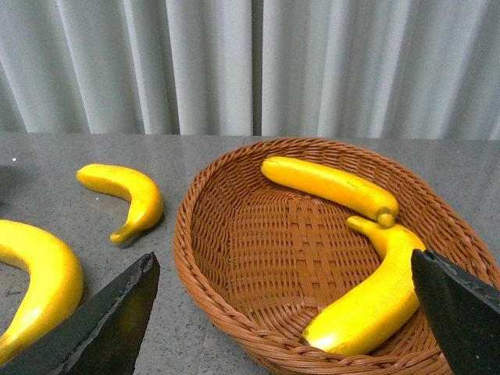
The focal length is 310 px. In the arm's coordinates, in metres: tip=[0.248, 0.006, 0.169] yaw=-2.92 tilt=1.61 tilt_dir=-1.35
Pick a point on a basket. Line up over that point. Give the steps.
Basket: at (268, 253)
Spot straight below the gripper: below the image
Gap right in the image ≈ 0.007 m
Gap up in the image ≈ 0.179 m
Image right, in the arm's axes = (cos(yaw), sin(yaw)) = (cos(-2.92), sin(-2.92)) = (-0.976, -0.220)
Image up, in the arm's axes = (-sin(yaw), cos(yaw)) = (0.220, -0.976)
Move = gap right × image right + gap up × image up = 0.007 × (-0.976, -0.220) + 0.179 × (0.220, -0.976) = (0.033, -0.176) m
New position = tip + move = (0.248, 0.006) + (0.033, -0.176) = (0.281, -0.170) m
Length of the move = √(0.033² + (-0.176)²) = 0.179 m
Already lined up (within 0.02 m)? 0.179 ≥ 0.02, so no
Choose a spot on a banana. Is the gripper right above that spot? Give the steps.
Banana: at (30, 249)
Spot straight below the gripper: below the image
Gap right in the image ≈ -0.217 m
Gap up in the image ≈ 0.152 m
Image right, in the arm's axes = (cos(yaw), sin(yaw)) = (cos(-2.92), sin(-2.92)) = (-0.976, -0.220)
Image up, in the arm's axes = (-sin(yaw), cos(yaw)) = (0.220, -0.976)
Move = gap right × image right + gap up × image up = -0.217 × (-0.976, -0.220) + 0.152 × (0.220, -0.976) = (0.245, -0.101) m
New position = tip + move = (0.248, 0.006) + (0.245, -0.101) = (0.493, -0.095) m
Length of the move = √(0.245² + (-0.101)²) = 0.265 m
Lined up (within 0.02 m)? 0.265 ≥ 0.02, so no
